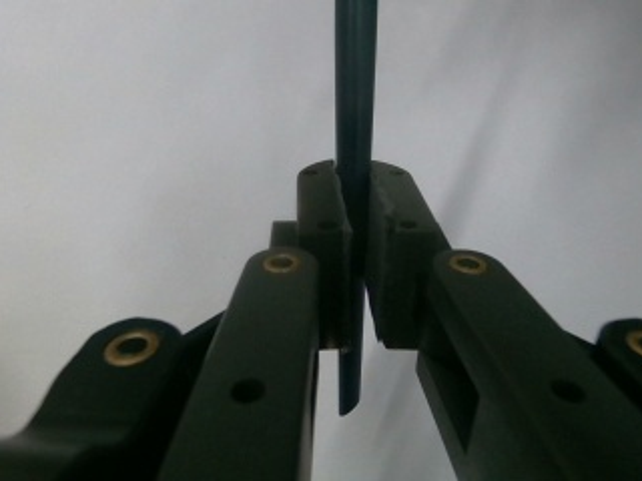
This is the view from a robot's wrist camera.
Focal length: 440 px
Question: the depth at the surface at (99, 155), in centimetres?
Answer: 20.8 cm

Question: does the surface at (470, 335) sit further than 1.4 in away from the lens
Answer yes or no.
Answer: Yes

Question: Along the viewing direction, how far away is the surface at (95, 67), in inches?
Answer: 9.2 in

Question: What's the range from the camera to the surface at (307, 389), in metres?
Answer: 0.055 m

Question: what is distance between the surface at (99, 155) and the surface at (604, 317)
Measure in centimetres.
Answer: 22.1 cm

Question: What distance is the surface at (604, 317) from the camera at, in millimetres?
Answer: 144 mm

